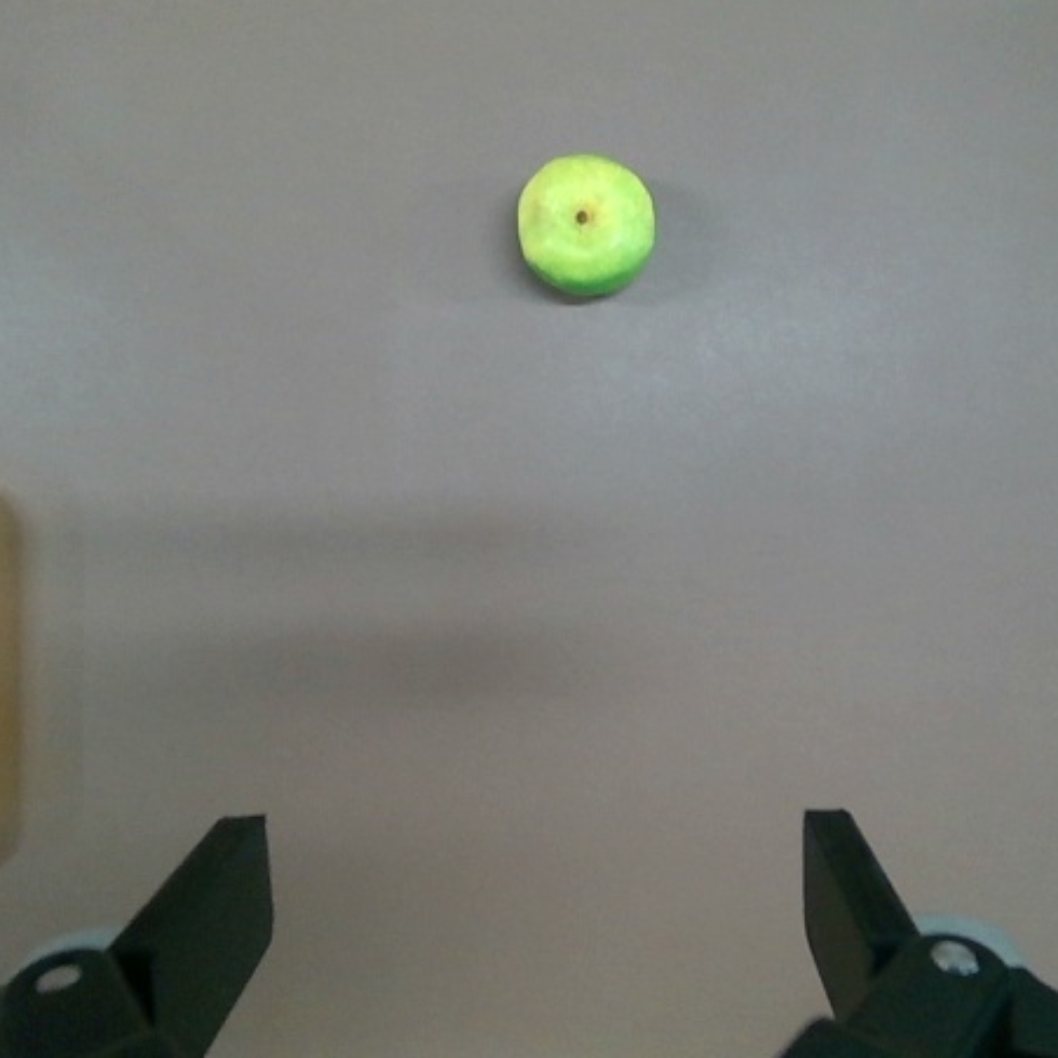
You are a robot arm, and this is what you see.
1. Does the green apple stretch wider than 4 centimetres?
yes
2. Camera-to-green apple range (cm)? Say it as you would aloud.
fifty-one centimetres
